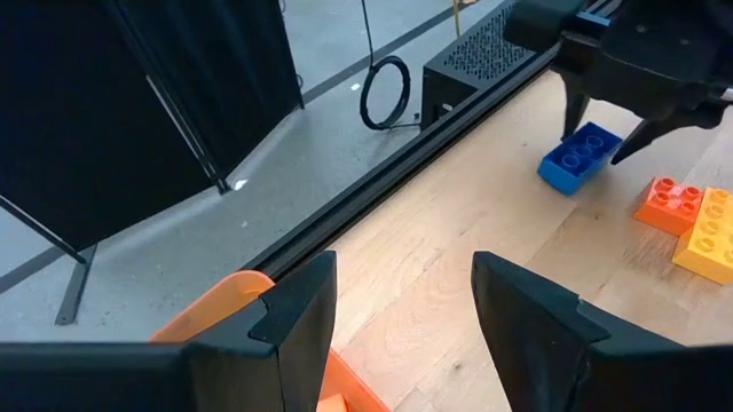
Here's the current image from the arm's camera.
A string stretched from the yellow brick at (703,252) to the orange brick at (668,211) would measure 0.034 metres.
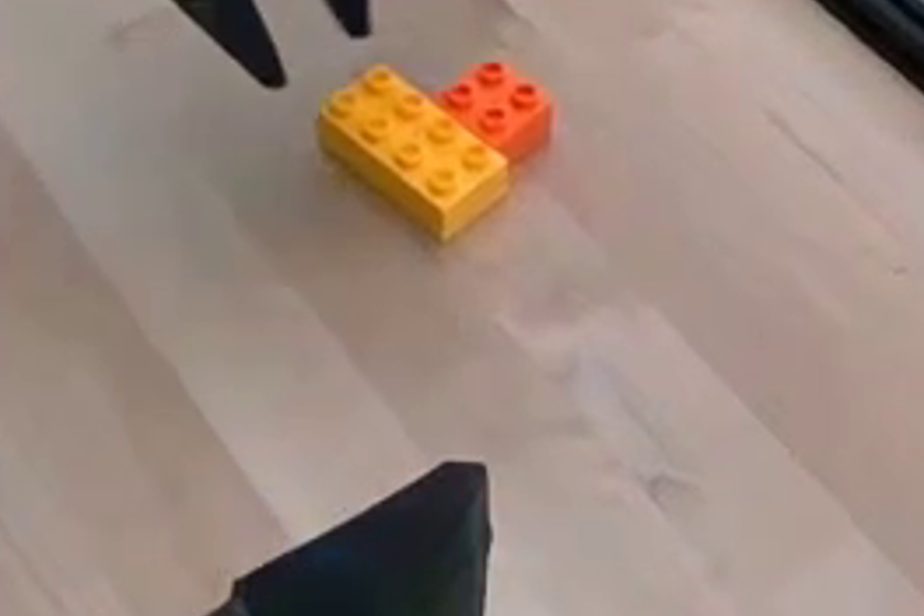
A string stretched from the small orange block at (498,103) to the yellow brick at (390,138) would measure 0.041 metres.
